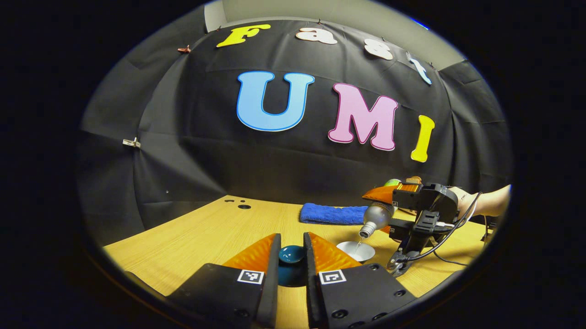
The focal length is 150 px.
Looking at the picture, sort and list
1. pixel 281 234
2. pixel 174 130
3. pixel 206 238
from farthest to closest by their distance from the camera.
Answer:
1. pixel 174 130
2. pixel 281 234
3. pixel 206 238

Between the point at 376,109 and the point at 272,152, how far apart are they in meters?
0.534

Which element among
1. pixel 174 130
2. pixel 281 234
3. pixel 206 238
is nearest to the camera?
pixel 206 238

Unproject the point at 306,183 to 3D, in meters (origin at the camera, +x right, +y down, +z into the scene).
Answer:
(0.061, 0.074, 0.631)

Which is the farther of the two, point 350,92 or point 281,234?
point 350,92

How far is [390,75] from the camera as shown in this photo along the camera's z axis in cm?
51.8

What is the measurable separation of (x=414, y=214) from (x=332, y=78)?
83.2 centimetres

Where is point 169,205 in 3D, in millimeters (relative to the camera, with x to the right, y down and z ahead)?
(-572, 194, 480)

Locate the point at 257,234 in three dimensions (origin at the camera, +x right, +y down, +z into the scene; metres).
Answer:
(-0.091, 0.194, 0.339)

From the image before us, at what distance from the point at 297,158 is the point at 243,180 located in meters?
0.263

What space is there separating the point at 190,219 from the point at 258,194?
357 millimetres

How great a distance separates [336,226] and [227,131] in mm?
587

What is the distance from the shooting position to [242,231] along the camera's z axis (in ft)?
1.101

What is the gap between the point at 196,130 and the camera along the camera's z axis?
0.525m

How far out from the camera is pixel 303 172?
0.618 meters

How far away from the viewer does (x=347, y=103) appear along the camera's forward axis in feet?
1.805

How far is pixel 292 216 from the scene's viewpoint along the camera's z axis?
1.655 feet

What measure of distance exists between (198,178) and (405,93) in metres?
1.197

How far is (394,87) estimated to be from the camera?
53.3cm

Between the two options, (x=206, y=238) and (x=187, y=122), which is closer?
(x=206, y=238)

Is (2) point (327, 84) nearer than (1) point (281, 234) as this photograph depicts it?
No

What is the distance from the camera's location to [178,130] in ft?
1.601

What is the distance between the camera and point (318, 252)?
98mm
